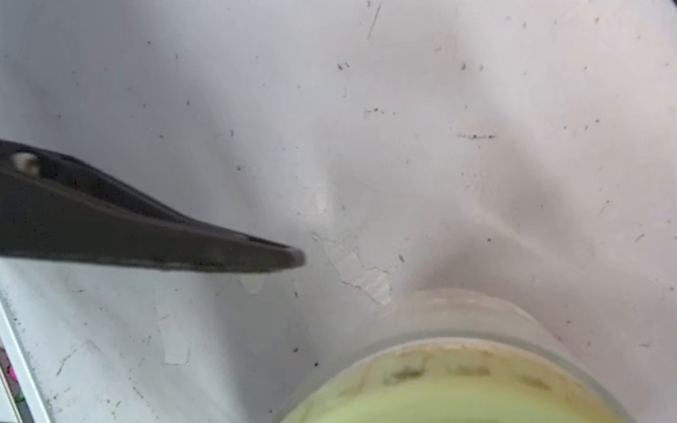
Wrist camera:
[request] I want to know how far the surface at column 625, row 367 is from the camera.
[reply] 16 cm
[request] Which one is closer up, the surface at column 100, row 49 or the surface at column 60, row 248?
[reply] The surface at column 60, row 248
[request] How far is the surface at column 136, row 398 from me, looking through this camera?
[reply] 26 cm
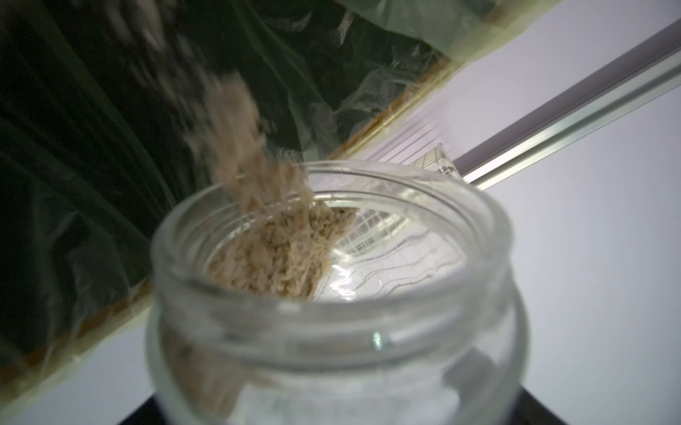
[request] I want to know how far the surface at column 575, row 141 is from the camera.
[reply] 27 cm
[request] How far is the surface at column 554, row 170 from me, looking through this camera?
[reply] 29 cm
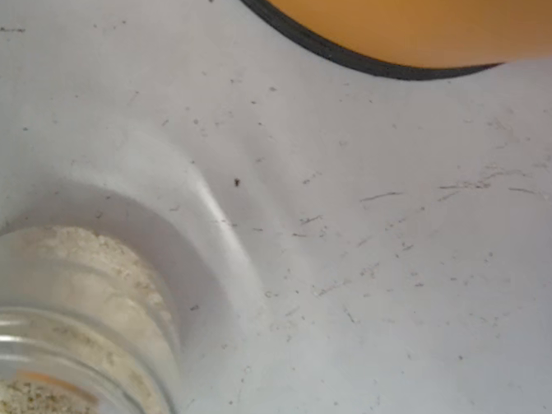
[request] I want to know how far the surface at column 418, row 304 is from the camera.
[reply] 25 cm
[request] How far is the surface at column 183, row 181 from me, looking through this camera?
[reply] 22 cm
